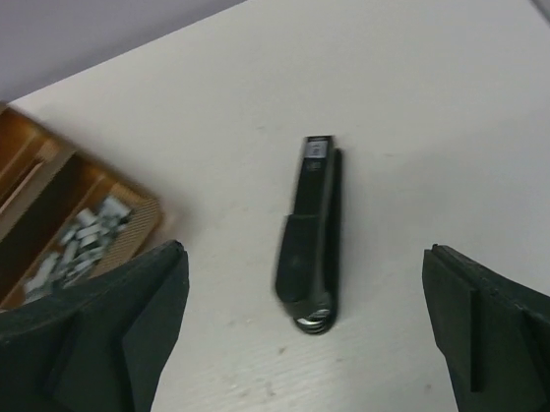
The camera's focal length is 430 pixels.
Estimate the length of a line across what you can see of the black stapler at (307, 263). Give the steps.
True size ~ 15.0 cm
Endpoints: (305, 332), (311, 137)
Apparent size = sqrt((311 - 305)**2 + (332 - 137)**2) = 195 px
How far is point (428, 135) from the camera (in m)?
0.36
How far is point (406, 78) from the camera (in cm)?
38.7
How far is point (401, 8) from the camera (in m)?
0.42
